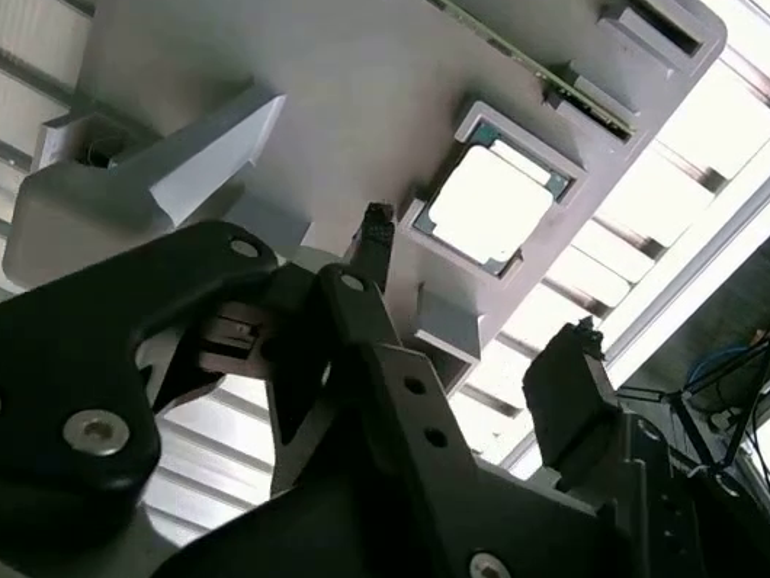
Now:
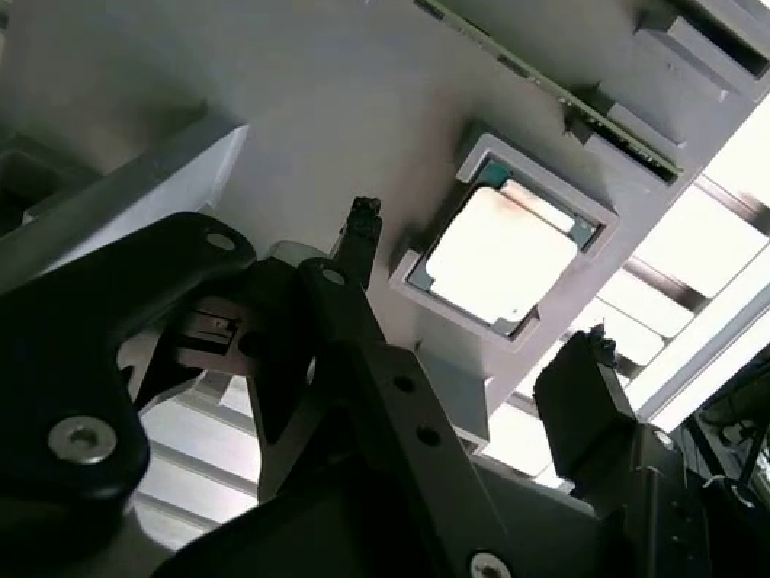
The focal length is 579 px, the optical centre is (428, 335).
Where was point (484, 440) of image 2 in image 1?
[476, 360]
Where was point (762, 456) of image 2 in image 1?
[747, 440]
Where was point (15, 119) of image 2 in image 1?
[95, 90]
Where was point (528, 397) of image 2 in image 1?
[515, 335]
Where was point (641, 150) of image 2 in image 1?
[601, 114]
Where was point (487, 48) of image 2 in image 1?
[479, 32]
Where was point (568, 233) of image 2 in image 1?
[545, 185]
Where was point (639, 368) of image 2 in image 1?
[610, 309]
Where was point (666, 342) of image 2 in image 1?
[631, 286]
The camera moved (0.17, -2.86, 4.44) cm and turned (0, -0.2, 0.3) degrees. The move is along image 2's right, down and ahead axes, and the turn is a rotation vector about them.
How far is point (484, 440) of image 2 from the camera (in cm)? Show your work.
Same point in image 1: (476, 360)
Lens distortion: small
With the camera's turn undone = (476, 360) rotated by (0, 0.2, -0.3) degrees = (478, 360)
Shift in y = 360 - 440 = -80 px
Pixels from centre = 360 - 335 = 25 px
Depth = (focal length * move down - pixels from centre * move ahead) / shift = (579 * (-2.86) - 25 * 4.44) / (-80) = (-1655.94 - 111) / (-80) = -1766.94 / (-80) = 22.1 cm
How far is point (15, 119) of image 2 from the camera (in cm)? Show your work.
Same point in image 1: (95, 90)
Lens distortion: too large to triangulate
Depth by eye: about 19.6 cm
